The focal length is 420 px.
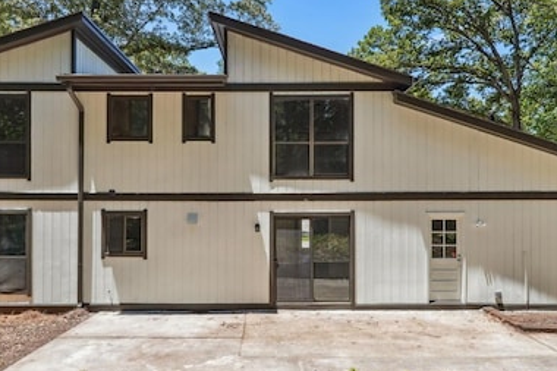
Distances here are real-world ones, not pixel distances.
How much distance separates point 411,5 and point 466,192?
13.3 metres

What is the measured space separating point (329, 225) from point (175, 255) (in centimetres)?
326

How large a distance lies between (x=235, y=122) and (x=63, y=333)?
499cm

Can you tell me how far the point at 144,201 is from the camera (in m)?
8.82

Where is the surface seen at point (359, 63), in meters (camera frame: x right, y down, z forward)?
(1.68, -2.50, 8.77)

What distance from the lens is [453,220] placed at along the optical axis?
8751mm

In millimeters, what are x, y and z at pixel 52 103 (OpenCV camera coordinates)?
(-4602, -1660, 8796)

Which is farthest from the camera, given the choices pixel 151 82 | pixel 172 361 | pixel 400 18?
pixel 400 18

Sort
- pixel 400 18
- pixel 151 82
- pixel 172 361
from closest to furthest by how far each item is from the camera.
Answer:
pixel 172 361
pixel 151 82
pixel 400 18

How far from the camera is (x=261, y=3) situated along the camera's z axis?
21.3 m

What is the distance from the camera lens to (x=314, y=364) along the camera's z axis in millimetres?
5611

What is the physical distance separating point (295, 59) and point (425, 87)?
527 inches

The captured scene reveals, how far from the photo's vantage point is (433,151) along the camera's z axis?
879 cm

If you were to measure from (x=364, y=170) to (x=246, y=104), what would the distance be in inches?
110

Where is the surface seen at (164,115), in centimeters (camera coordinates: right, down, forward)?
(-235, -145, 888)

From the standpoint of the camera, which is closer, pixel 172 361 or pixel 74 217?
pixel 172 361

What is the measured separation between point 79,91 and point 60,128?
2.88 feet

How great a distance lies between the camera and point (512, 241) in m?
8.63

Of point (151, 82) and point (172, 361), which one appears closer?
point (172, 361)

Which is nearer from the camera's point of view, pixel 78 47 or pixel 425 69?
pixel 78 47

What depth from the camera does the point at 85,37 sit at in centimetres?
929

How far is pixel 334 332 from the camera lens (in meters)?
7.17

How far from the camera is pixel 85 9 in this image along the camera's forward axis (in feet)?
62.8
